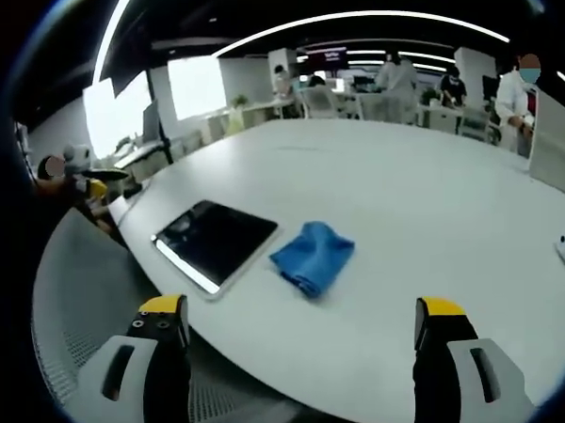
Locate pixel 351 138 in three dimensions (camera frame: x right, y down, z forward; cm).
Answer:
(26.7, -28.5, 70.6)

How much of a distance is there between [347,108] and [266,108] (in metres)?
2.638

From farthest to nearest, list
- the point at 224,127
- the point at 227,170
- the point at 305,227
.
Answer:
the point at 224,127 → the point at 227,170 → the point at 305,227

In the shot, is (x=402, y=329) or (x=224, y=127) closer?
(x=402, y=329)

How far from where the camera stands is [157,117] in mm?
780

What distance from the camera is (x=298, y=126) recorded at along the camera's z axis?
103.4cm

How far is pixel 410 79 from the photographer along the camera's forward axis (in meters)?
1.583

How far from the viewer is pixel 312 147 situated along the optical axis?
66.2cm

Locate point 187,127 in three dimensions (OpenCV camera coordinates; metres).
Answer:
(-2.606, -2.285, 4.652)

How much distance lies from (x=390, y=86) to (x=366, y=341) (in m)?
2.596

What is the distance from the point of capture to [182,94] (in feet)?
13.822

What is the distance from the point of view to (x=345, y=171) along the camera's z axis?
0.461 meters

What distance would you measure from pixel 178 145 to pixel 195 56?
112.21 inches

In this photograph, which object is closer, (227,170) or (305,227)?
(305,227)

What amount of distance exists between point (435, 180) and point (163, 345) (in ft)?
1.772

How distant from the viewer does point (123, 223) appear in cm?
43.6

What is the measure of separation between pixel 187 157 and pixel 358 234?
2.885 feet

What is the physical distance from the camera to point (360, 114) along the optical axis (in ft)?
5.243

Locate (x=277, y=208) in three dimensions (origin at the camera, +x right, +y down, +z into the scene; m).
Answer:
(-0.009, -0.006, 0.367)

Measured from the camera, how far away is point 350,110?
7.469ft

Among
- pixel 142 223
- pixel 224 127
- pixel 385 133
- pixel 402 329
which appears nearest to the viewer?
pixel 402 329

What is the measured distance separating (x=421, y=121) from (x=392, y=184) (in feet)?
8.774

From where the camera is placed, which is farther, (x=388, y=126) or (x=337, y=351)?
(x=388, y=126)
